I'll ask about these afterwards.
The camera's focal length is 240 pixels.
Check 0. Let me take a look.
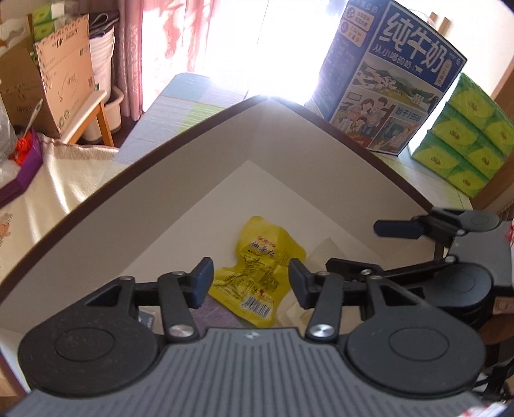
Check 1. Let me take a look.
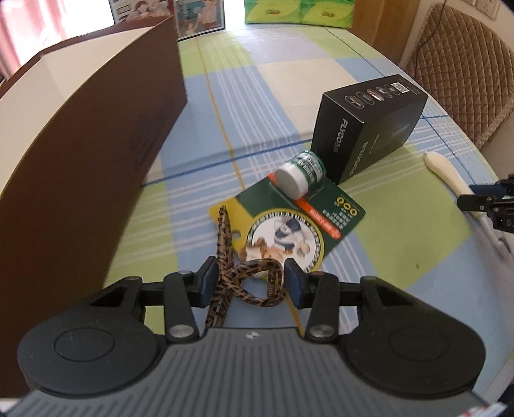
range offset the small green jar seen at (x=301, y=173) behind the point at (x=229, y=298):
3.9 cm.
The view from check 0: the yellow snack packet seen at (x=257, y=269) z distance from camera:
23.3 cm.
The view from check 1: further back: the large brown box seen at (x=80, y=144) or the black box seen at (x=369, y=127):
The black box.
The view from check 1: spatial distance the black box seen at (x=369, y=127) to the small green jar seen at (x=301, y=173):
6.5 cm.
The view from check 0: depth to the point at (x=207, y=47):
109.7 cm.
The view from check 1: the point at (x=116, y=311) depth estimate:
6.3 cm.
